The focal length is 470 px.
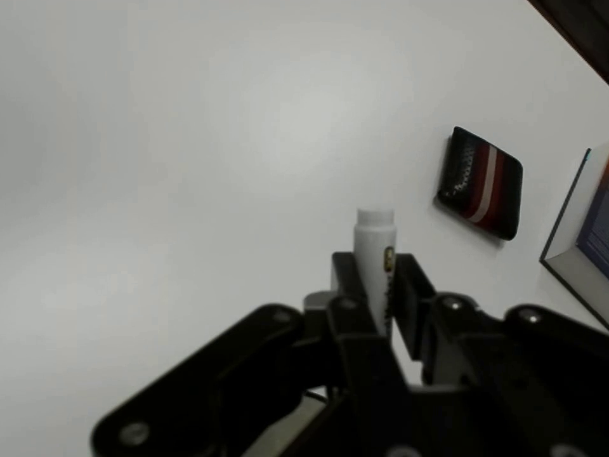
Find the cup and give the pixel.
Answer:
(287, 425)

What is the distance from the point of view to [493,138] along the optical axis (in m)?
0.557

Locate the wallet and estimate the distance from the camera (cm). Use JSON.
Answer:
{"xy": [480, 185], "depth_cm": 47.5}

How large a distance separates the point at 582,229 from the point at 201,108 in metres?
0.398

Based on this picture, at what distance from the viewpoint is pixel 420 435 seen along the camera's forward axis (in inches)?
2.94

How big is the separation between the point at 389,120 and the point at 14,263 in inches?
14.29

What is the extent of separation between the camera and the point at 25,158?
311 mm

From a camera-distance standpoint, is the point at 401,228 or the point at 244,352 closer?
the point at 244,352

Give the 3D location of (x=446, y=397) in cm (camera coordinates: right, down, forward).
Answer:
(2.9, 3.4, 9.5)

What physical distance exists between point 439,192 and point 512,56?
0.313 metres

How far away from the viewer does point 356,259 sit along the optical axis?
16.0 centimetres

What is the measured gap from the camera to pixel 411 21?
1.895 feet

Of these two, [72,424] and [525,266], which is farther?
[525,266]

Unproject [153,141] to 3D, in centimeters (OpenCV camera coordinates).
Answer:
(-11.7, -6.8, 35.9)

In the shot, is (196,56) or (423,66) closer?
(196,56)

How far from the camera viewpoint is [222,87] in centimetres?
40.9

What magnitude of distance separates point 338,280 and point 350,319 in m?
0.032

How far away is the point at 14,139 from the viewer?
1.028 ft

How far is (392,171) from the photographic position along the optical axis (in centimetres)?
46.1
